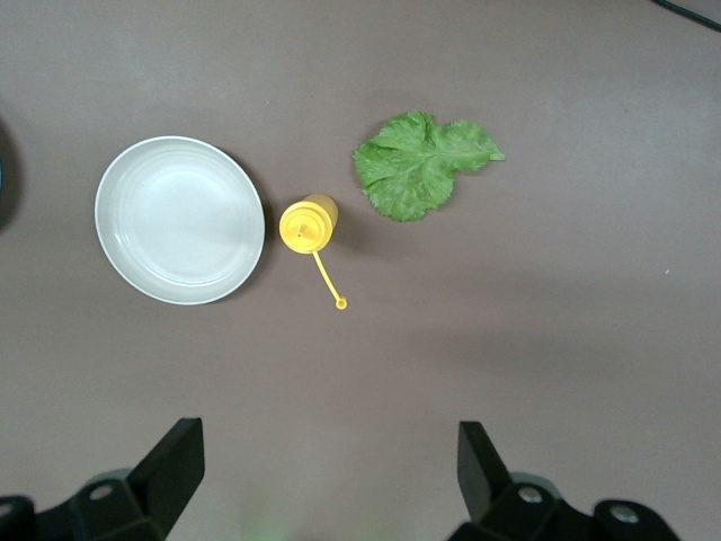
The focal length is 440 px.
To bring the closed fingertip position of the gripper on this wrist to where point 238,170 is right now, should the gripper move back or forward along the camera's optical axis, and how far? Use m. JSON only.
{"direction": "forward", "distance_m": 0.329}

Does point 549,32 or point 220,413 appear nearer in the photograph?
point 549,32

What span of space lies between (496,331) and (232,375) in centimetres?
35.3

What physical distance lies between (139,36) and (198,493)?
23.63 inches

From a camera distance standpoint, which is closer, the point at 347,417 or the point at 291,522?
the point at 347,417

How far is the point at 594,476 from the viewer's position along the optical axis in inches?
24.39

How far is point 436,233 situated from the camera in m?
0.536

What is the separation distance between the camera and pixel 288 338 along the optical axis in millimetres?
568

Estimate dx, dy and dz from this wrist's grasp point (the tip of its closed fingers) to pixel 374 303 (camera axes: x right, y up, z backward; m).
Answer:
(0.025, 0.020, -0.393)

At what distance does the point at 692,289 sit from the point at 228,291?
0.584 meters

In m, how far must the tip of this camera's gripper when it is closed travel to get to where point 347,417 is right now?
0.454

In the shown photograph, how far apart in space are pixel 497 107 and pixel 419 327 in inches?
11.05

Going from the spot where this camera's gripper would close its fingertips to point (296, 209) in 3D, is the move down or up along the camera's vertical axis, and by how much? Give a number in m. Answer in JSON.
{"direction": "up", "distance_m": 0.116}

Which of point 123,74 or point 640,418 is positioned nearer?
point 123,74

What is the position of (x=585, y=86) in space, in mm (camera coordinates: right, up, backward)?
(253, 213, -494)

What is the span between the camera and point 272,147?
20.07 inches

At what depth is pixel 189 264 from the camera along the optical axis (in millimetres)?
537

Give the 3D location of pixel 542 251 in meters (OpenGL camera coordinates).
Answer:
(0.223, 0.026, -0.540)

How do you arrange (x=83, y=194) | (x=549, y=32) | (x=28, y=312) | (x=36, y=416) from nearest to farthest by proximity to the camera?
1. (x=549, y=32)
2. (x=83, y=194)
3. (x=28, y=312)
4. (x=36, y=416)

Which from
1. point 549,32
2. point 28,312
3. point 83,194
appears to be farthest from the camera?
point 28,312

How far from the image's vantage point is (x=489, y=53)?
486 millimetres

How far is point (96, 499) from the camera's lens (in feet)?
0.333

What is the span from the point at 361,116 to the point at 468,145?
128mm

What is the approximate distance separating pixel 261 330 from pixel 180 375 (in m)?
0.130

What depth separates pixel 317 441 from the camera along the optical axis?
605mm

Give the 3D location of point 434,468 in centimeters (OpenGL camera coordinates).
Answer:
(10.1, -27.8, -61.6)

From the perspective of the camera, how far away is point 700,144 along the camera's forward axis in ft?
1.670
